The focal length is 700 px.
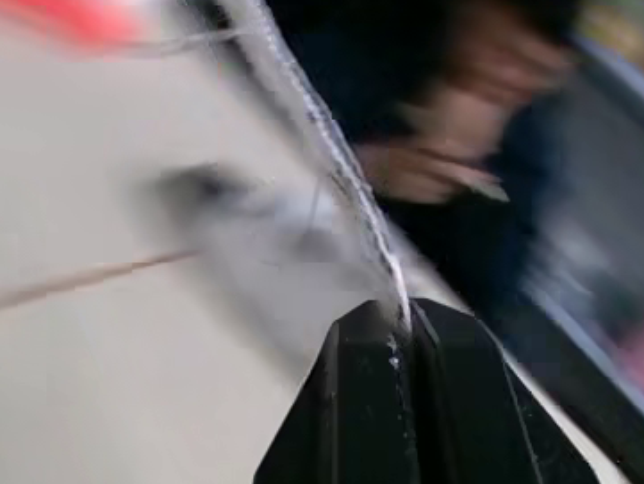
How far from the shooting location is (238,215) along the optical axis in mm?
382

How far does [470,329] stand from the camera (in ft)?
0.265

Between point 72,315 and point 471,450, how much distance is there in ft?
0.681

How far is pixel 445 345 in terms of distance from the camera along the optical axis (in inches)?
3.03

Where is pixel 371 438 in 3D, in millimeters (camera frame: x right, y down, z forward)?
(5, 18, 65)

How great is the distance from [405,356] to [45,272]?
0.201 meters

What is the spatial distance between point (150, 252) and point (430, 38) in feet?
2.192

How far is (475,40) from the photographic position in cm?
82.7

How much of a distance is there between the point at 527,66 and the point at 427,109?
0.125 m

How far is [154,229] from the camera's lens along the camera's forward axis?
1.082ft

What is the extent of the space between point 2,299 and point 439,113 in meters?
0.678

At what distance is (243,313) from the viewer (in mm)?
337

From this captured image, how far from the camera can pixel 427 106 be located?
0.842 metres

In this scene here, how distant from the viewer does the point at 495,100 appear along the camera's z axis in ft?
2.725

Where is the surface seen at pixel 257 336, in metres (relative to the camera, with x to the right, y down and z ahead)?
(-0.030, 0.045, 0.330)

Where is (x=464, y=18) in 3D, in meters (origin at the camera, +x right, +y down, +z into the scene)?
(0.171, -0.265, 0.835)

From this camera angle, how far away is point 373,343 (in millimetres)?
77
